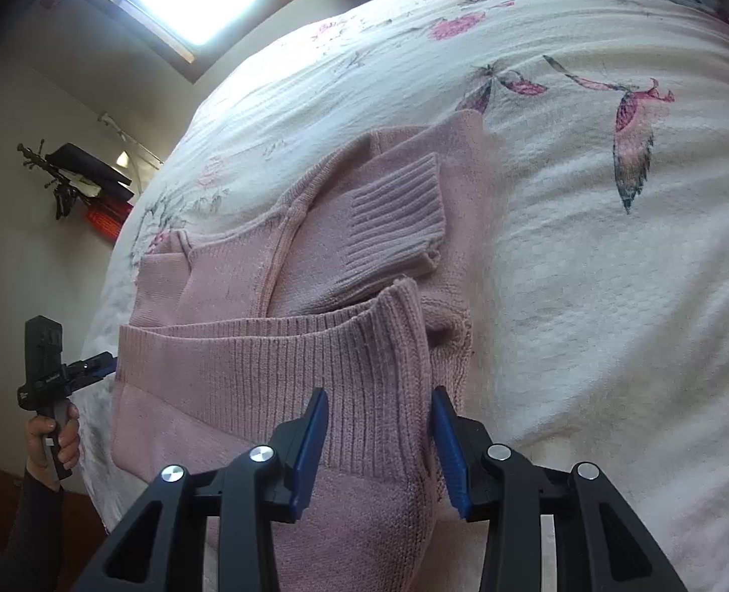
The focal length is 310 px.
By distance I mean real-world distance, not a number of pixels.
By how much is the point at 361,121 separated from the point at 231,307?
214 mm

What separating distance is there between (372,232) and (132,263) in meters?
0.56

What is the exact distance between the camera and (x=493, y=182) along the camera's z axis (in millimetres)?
163

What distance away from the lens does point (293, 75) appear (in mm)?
492

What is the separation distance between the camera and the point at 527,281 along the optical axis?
0.14 metres

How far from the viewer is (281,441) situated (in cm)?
8.4

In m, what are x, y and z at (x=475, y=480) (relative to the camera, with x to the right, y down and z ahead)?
(0.028, 0.047, 0.065)

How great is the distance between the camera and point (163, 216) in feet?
1.59

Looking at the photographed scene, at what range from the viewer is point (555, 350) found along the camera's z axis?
114mm

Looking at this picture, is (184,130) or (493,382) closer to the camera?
(493,382)

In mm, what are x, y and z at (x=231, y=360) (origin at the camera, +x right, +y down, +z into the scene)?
(-88, 41, 186)

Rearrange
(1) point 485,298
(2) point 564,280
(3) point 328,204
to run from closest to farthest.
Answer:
(2) point 564,280
(1) point 485,298
(3) point 328,204

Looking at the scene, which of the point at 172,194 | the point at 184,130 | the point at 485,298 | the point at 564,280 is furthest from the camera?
the point at 184,130

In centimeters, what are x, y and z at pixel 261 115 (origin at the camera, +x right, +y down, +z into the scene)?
(-18.3, -31.9, 45.3)

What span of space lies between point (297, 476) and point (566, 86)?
261 mm

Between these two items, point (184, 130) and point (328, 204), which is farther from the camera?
point (184, 130)

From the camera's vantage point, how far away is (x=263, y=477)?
6.6 cm

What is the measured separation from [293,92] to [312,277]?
40.7 cm

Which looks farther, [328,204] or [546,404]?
[328,204]

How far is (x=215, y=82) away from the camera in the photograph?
5.176 ft

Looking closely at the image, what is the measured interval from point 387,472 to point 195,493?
0.08 metres

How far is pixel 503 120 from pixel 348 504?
9.61 inches

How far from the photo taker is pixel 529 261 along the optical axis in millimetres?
137
